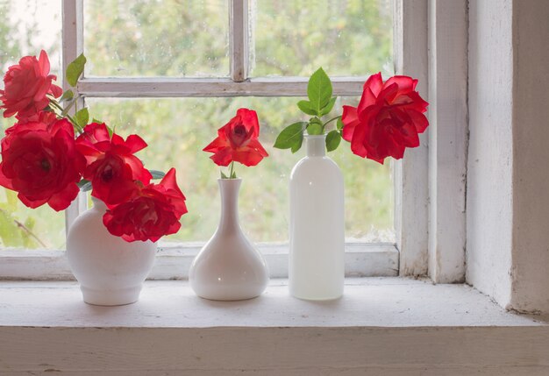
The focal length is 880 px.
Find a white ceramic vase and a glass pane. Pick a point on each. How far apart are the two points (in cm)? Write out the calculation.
White ceramic vase: at (316, 224), depth ≈ 118.3 cm
Glass pane: at (258, 179), depth ≈ 131.8 cm
Gap in the image plane ≈ 10.2 cm
Depth gap = 131.8 - 118.3 = 13.5 cm
Straight-line distance = √(gap in the image plane² + depth gap²) = √(10.2² + 13.5²) = 16.9 cm
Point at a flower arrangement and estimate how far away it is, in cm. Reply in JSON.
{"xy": [362, 122], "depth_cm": 110.2}
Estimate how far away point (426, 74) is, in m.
1.274
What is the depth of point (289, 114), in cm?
131.8
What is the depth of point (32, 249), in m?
1.320
